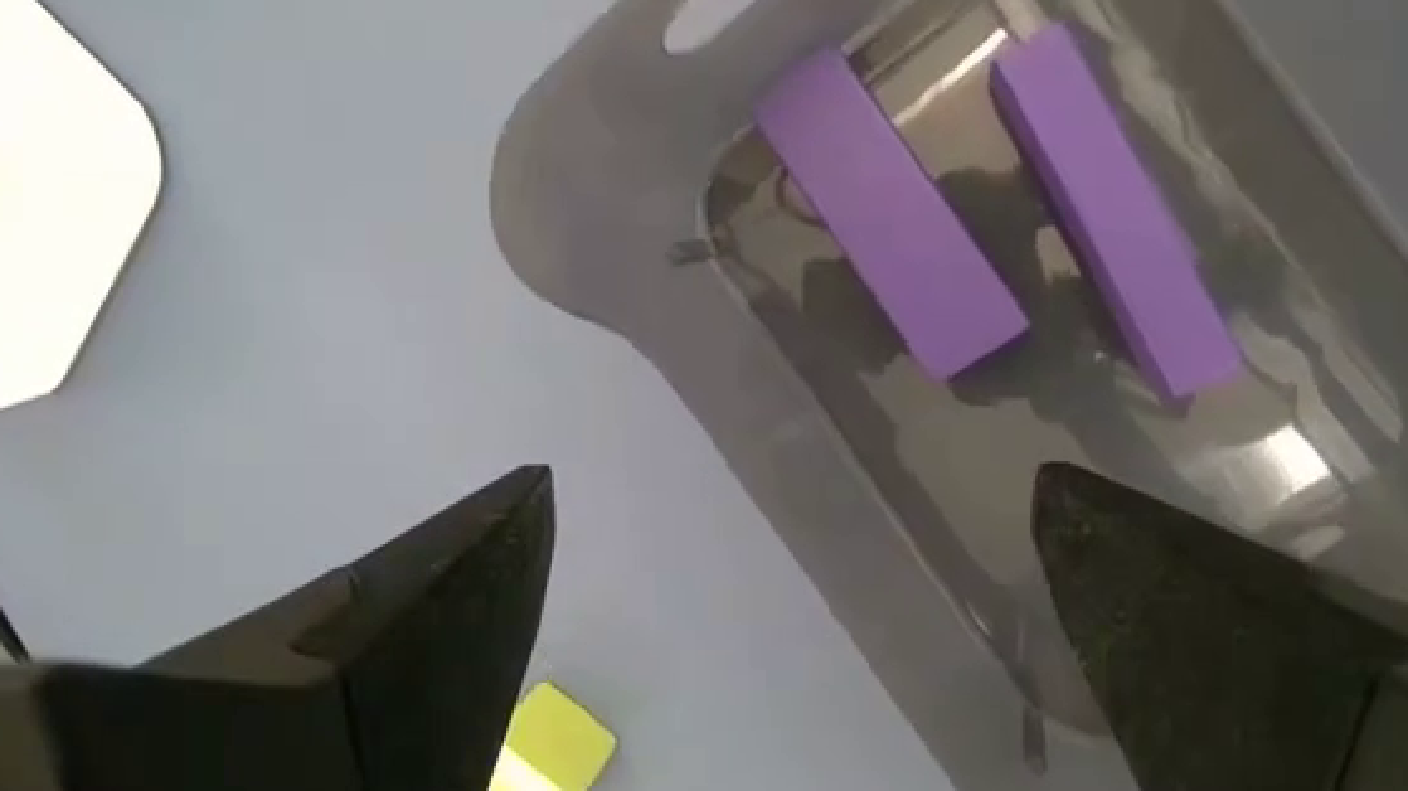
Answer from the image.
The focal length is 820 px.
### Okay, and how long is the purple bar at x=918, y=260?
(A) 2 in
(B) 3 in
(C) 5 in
B

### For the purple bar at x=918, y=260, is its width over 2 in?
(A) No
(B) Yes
A

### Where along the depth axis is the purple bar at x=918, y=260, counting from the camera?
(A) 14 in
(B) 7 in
B

